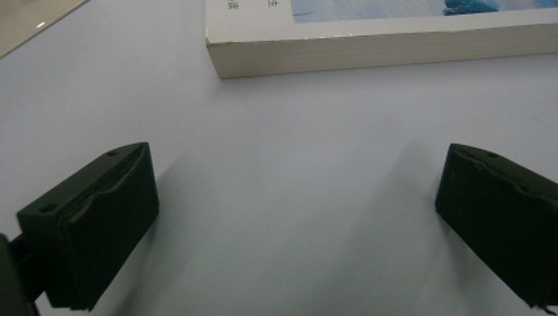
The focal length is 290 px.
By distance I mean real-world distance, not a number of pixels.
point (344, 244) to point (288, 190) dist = 0.025 m
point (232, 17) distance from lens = 0.102 m
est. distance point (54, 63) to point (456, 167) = 0.153 m
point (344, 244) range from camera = 0.091 m
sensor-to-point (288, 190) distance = 0.098 m
